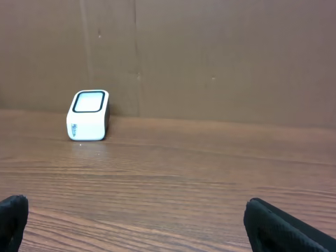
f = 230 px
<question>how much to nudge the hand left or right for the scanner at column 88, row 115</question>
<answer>Left by 11.5 cm.</answer>
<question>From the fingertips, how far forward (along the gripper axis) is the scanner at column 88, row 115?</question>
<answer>40.9 cm.</answer>
